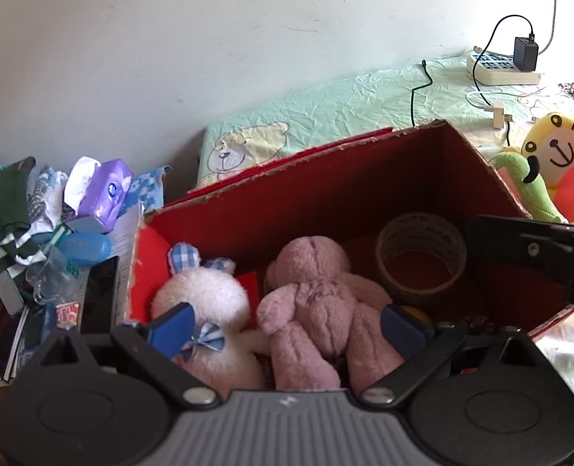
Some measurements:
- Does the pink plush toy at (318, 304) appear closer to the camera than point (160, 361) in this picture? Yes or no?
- no
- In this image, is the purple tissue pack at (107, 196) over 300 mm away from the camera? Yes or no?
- yes
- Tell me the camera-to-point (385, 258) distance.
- 280 mm
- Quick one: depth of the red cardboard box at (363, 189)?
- 270 mm
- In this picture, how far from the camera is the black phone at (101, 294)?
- 403 mm
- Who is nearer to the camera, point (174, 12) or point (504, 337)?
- point (504, 337)
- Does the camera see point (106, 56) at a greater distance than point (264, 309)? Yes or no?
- yes
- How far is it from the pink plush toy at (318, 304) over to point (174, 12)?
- 539 mm
